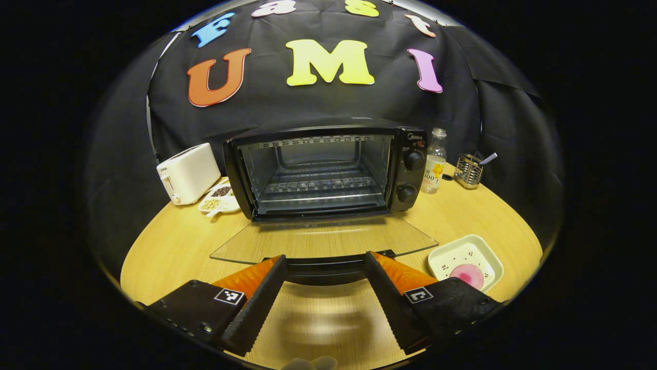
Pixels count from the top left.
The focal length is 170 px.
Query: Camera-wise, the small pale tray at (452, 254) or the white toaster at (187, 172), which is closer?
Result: The small pale tray.
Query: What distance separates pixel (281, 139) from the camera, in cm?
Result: About 21.9 cm.
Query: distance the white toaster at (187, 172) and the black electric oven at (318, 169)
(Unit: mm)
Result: About 385 mm.
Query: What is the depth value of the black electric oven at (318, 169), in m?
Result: About 0.432 m.
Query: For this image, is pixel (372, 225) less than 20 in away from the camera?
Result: Yes.
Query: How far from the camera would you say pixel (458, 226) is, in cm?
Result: About 24.8 cm.
